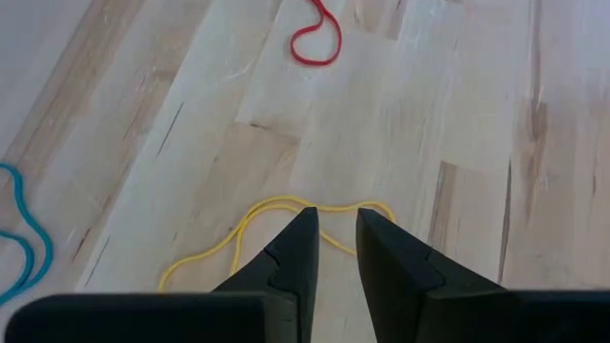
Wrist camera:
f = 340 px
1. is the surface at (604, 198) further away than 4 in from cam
yes
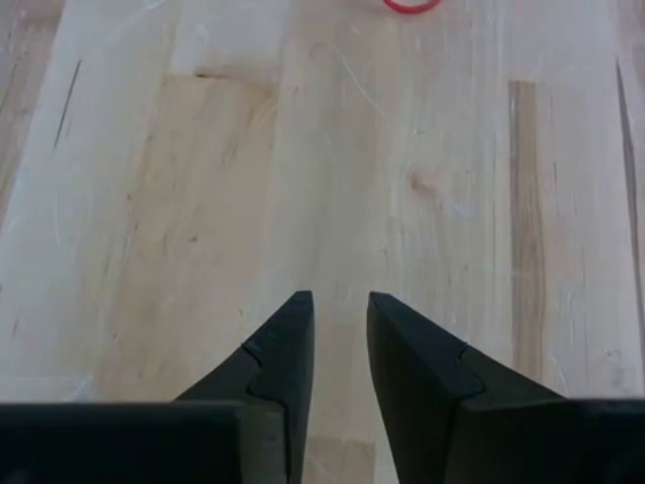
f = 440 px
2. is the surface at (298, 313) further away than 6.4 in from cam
no
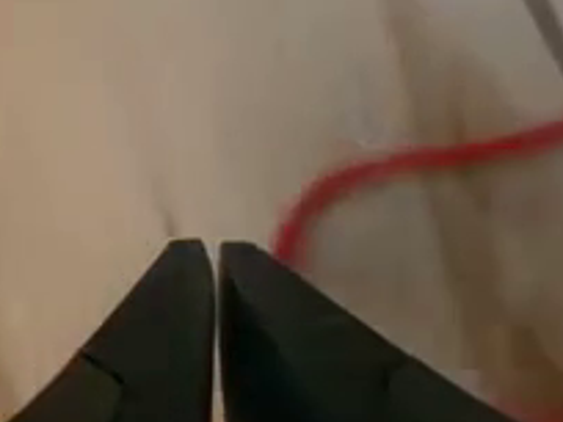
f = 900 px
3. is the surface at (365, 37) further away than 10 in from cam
no
